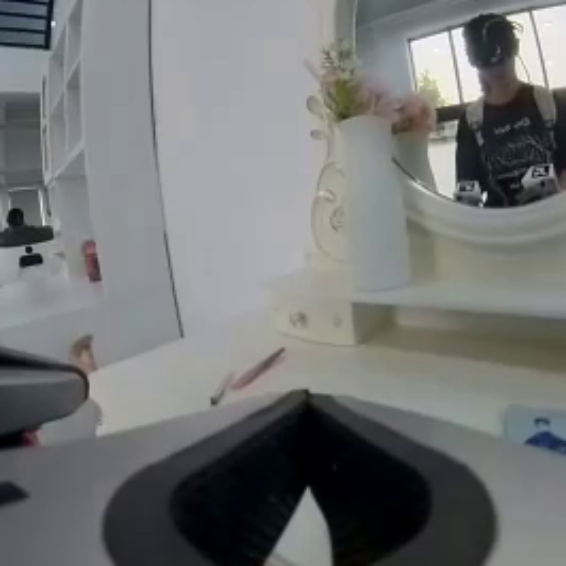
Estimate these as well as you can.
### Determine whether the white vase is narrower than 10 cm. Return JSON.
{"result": true}

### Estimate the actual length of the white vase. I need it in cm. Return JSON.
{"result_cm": 23.4}

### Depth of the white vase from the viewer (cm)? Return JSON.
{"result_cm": 42.8}

